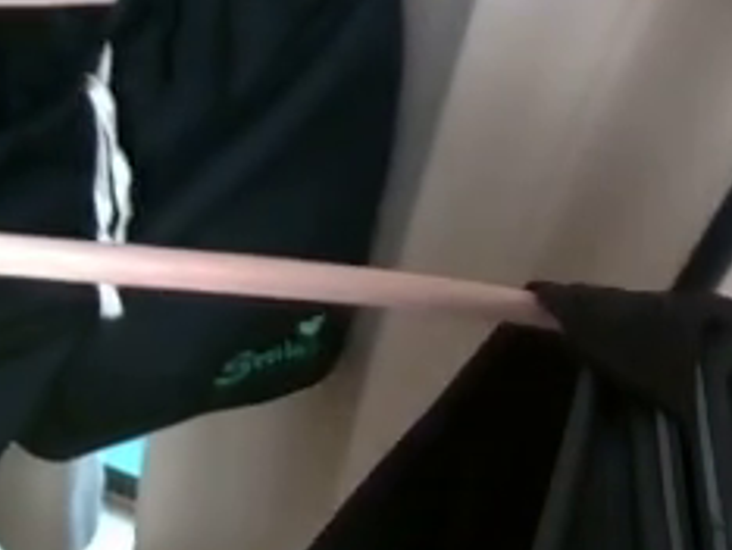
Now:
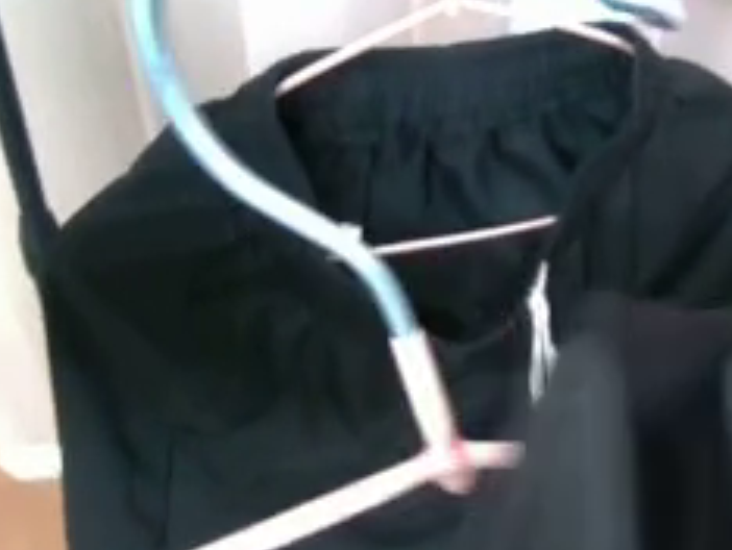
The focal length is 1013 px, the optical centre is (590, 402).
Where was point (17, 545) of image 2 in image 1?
out of view
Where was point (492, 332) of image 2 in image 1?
[36, 123]
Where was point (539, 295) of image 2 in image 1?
[103, 87]
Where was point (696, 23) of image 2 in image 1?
out of view
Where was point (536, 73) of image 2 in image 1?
out of view
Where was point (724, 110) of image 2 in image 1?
out of view
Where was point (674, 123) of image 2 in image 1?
out of view
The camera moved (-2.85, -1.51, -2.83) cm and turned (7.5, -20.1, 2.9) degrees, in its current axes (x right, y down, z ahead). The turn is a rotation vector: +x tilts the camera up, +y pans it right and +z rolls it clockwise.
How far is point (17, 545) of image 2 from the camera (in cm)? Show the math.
Match in image 1: out of view, so can't triangulate
Depth by eye ~ 144.2 cm
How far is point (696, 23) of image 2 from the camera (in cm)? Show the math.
Match in image 1: out of view, so can't triangulate
Depth by eye ~ 60.6 cm
